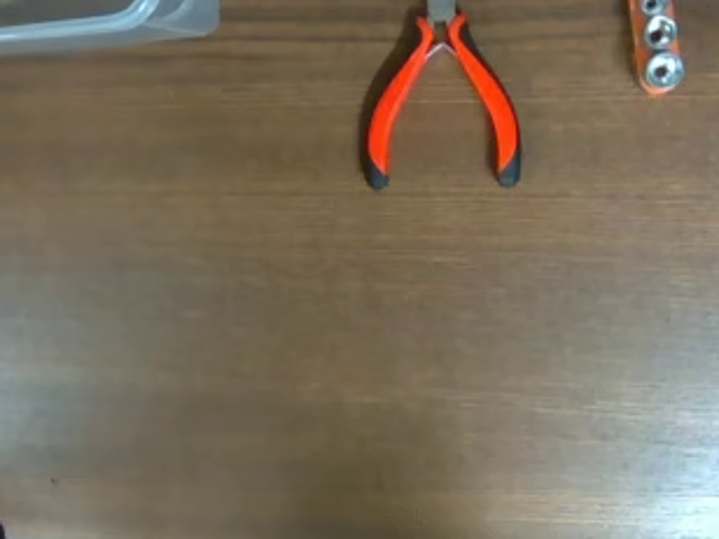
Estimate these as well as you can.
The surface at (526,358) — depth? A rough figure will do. roughly 38 cm
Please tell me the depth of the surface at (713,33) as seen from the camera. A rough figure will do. roughly 34 cm
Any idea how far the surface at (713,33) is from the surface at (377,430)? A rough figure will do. roughly 25 cm
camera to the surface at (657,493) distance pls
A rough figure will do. roughly 38 cm
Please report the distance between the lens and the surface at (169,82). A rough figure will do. roughly 39 cm
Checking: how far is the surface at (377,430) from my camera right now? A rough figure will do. roughly 40 cm
